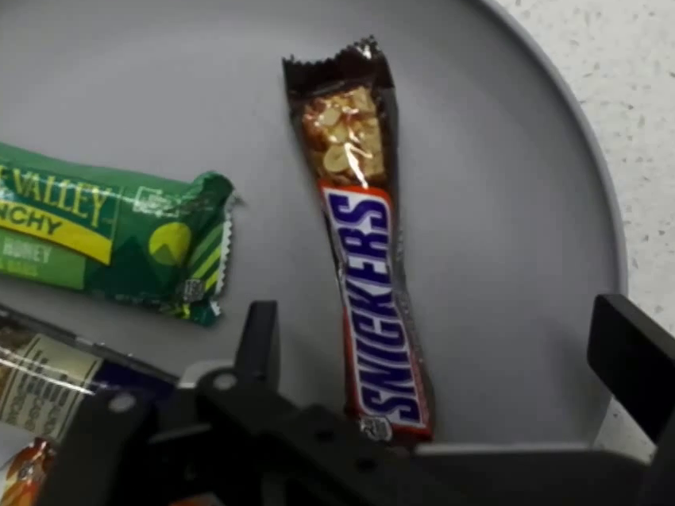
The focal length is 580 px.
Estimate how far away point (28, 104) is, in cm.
19.0
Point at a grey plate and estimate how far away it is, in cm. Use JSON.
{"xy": [496, 159], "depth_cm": 19.3}
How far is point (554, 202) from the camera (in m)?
0.19
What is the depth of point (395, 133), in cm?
18.4
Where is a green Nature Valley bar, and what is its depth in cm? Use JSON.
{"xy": [11, 214], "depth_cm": 17.1}
